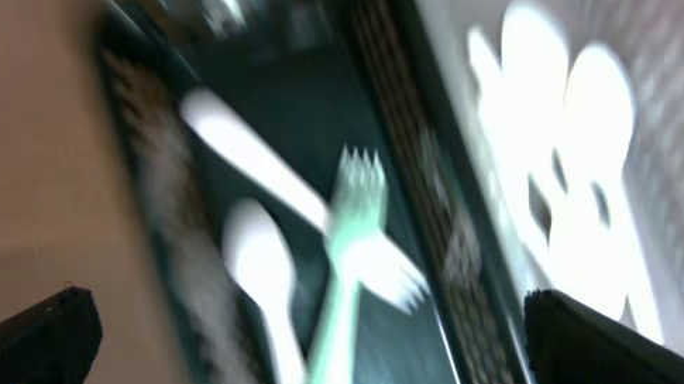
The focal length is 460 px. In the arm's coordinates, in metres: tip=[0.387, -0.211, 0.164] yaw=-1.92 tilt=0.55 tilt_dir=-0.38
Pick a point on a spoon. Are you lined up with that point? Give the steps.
Spoon: pixel (263, 267)
Where the gripper would land: (298, 240)
Offset right in the image ≈ -0.020 m
Offset up in the image ≈ -0.014 m
Image right, in the arm's axes = (cos(yaw), sin(yaw)) = (cos(-1.92), sin(-1.92)) = (-0.342, -0.940)
Image up, in the arm's axes = (-sin(yaw), cos(yaw)) = (0.940, -0.342)
Move = offset right × image right + offset up × image up = -0.020 × (-0.342, -0.940) + (-0.014) × (0.940, -0.342) = (-0.006, 0.024) m
Target = tip + move = (0.387, -0.211) + (-0.006, 0.024) = (0.381, -0.187) m
Distance to move = √((-0.006)² + 0.024²) = 0.025 m
Lined up (within 0.02 m)? 0.025 ≥ 0.02, so no
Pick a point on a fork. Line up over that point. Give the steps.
Fork: pixel (349, 256)
Where the gripper would land: (298, 240)
Offset right in the image ≈ 0.027 m
Offset up in the image ≈ -0.008 m
Image right, in the arm's axes = (cos(yaw), sin(yaw)) = (cos(-1.92), sin(-1.92)) = (-0.342, -0.940)
Image up, in the arm's axes = (-sin(yaw), cos(yaw)) = (0.940, -0.342)
Move = offset right × image right + offset up × image up = 0.027 × (-0.342, -0.940) + (-0.008) × (0.940, -0.342) = (-0.017, -0.023) m
Target = tip + move = (0.387, -0.211) + (-0.017, -0.023) = (0.370, -0.234) m
Distance to move = √((-0.017)² + (-0.023)²) = 0.029 m
Lined up before the move (within 0.02 m)? 0.029 ≥ 0.02, so no
